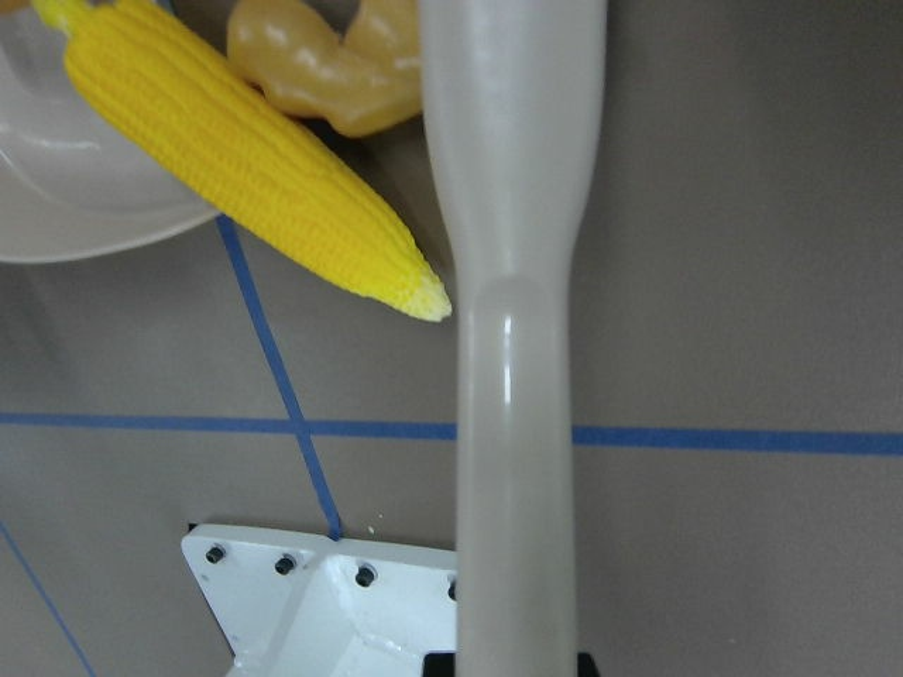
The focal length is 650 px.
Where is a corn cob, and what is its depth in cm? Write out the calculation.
Location: (161, 85)
Endpoints: (206, 199), (277, 112)
Size in pixels = sqrt((277 - 206)^2 + (199 - 112)^2) = 112 px
Actual size: about 4.2 cm
Distance from the camera = focal length * actual size / size in pixels = 650 * 4.2 / 112 = 24.4 cm
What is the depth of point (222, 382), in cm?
37.8
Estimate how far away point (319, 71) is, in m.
0.221
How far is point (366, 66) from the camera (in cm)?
21.8
